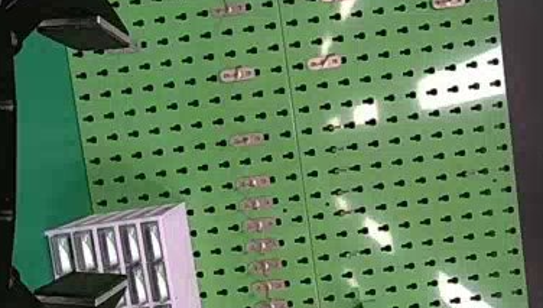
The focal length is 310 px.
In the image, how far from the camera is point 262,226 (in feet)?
2.382

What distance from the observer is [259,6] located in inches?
28.13

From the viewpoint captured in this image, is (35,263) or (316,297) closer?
(35,263)

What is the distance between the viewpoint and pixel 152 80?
2.374 feet

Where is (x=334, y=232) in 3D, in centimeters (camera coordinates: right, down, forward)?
(14.8, 18.3, 72.5)

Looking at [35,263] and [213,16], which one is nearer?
[35,263]

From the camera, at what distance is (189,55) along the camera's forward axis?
72.0 cm

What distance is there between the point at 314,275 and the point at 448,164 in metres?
0.408

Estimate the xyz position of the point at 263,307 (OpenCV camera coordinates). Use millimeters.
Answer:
(-18, 364, 731)

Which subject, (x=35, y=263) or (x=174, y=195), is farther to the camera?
(x=174, y=195)

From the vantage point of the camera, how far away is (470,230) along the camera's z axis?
72.0cm

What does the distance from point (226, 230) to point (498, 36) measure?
774mm

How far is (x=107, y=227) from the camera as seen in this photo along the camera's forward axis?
582 millimetres

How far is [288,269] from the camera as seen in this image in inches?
28.68

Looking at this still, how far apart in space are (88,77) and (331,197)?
24.67 inches

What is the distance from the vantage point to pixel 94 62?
2.377 feet

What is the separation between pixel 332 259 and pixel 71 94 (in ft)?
2.346

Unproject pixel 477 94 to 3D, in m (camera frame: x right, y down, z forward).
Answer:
(0.476, -0.137, 0.711)

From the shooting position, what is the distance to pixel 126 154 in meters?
0.728

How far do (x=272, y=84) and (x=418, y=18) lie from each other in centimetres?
36.6

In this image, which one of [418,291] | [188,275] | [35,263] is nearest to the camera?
[35,263]

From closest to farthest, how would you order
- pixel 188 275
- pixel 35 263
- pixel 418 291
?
1. pixel 35 263
2. pixel 188 275
3. pixel 418 291

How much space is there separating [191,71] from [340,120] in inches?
14.18
